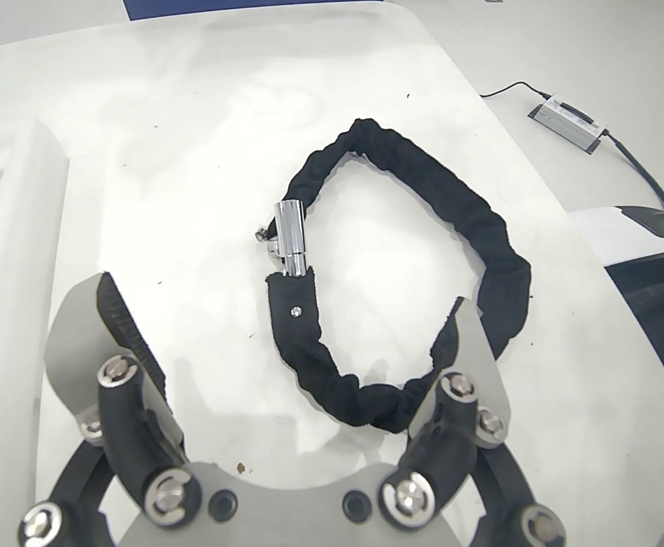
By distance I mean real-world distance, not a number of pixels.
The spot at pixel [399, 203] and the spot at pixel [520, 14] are 2417 mm apart.
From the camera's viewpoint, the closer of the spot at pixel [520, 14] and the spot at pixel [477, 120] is the spot at pixel [477, 120].
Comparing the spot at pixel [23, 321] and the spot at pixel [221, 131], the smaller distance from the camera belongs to the spot at pixel [23, 321].
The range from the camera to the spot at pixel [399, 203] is 268 mm.
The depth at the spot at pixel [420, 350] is 208 mm.
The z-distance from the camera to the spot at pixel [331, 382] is 168 mm.
